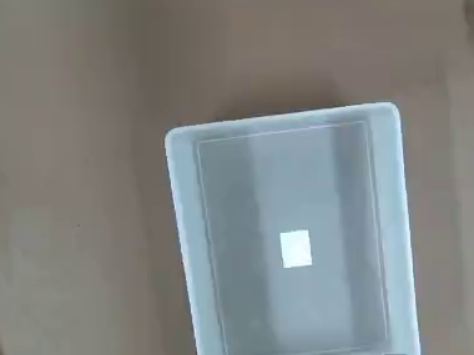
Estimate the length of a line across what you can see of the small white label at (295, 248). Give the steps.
Actual span ≈ 4.4 cm
Opposite edges: (294, 230), (297, 265)
Span in the image = √((297 - 294)² + (265 - 230)²) = 35 px
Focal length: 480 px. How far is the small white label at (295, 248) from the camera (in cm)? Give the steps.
Depth = focal length × actual span / span in the image = 480 × 4.4 / 35 = 60.3 cm
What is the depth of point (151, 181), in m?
0.596
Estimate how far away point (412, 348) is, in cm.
52.6
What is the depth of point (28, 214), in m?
0.603
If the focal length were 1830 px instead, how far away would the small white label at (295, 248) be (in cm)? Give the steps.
Depth = focal length × actual span / span in the image = 1830 × 4.4 / 35 = 230.1 cm
